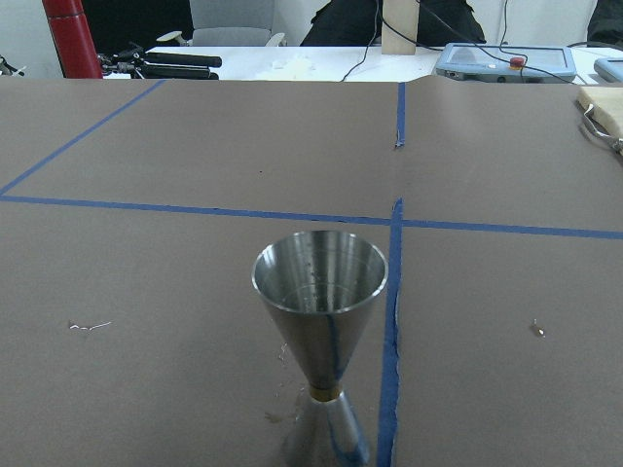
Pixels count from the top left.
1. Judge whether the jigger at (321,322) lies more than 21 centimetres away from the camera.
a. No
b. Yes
a. No
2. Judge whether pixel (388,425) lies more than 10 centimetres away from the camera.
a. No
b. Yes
b. Yes
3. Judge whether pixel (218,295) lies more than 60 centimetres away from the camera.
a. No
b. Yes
a. No
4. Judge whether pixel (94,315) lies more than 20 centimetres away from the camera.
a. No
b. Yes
b. Yes
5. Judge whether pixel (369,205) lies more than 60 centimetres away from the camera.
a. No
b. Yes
a. No
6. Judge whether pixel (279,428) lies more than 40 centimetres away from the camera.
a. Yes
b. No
b. No
